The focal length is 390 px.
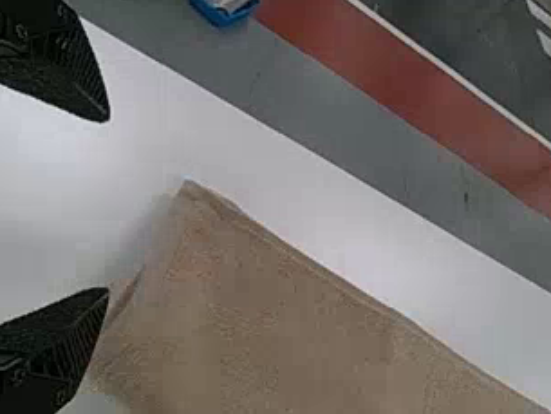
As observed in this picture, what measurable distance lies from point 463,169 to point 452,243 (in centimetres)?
197.1

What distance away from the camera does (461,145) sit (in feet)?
7.707

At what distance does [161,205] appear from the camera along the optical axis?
0.304 metres

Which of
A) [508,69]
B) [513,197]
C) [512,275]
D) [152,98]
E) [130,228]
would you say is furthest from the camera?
[508,69]

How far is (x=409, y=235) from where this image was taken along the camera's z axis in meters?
0.420

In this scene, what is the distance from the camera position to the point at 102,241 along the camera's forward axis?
27.2 centimetres

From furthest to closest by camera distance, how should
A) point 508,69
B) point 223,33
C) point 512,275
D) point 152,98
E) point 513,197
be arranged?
point 508,69 → point 513,197 → point 223,33 → point 512,275 → point 152,98

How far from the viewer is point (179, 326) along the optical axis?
26.8 centimetres

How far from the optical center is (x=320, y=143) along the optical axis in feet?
5.617

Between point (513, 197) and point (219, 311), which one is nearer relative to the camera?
point (219, 311)

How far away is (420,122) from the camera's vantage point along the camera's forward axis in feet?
7.343

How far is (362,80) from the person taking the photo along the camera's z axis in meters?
2.151

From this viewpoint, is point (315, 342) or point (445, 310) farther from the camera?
point (445, 310)

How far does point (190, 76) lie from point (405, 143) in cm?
115.2

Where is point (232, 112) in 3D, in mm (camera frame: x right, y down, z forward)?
(-42, -91, 377)

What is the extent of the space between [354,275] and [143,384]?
0.202 m

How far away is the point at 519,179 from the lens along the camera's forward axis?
8.222 ft

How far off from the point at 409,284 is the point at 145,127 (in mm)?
287

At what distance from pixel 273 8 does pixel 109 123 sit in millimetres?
2028

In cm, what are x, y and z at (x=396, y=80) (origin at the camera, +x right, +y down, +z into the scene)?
(71.5, -75.1, 234.6)

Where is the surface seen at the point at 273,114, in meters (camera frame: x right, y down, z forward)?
(-0.010, -0.389, 1.653)

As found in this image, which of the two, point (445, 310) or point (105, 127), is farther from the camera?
point (445, 310)

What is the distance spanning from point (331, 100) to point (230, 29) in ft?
1.900
